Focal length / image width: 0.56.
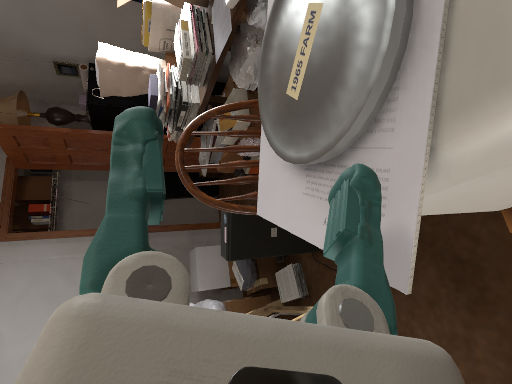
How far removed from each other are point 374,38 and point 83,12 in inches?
104.09

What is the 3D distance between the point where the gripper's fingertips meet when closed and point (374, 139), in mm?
105

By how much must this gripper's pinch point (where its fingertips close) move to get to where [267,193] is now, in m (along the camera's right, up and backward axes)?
(0.014, -0.016, -0.214)

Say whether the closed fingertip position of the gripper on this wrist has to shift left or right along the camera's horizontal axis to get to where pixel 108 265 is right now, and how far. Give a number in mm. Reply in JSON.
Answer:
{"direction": "left", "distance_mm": 32}

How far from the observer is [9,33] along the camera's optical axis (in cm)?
218.8

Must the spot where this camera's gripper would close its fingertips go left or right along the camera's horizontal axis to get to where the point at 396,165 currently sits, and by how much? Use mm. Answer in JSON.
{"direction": "right", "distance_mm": 85}

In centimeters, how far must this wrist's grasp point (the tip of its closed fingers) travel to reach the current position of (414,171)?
9.9

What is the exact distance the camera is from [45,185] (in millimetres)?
2935

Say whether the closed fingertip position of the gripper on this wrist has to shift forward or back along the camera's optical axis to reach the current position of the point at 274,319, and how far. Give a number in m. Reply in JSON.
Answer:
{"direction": "back", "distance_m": 0.070}

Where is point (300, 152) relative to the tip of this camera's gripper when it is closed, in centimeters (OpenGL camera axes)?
(3.8, 1.9, -12.2)

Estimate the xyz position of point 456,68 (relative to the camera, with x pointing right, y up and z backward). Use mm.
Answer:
(100, 62, -146)

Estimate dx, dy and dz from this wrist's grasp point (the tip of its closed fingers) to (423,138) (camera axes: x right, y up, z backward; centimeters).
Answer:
(9.2, 1.5, -3.6)

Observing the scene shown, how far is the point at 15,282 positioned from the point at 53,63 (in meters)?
1.852

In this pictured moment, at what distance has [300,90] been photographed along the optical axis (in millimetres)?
241

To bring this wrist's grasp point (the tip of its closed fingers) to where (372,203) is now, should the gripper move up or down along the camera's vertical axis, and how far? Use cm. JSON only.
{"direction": "down", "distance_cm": 1.9}

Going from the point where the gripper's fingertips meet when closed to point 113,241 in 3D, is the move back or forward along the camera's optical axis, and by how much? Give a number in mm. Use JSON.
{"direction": "back", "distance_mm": 53}

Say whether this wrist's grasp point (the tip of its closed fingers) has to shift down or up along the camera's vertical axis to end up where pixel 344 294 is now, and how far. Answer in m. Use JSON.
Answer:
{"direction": "down", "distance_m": 0.041}

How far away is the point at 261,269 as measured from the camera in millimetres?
2209

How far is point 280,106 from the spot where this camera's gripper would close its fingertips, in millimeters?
169

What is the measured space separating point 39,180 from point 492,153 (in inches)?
141.90
